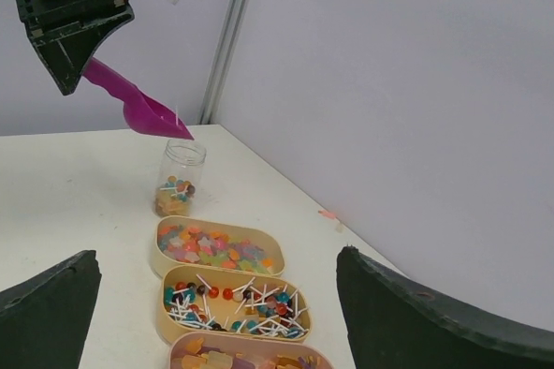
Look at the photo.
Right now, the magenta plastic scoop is 38.6 centimetres from the gripper tips.
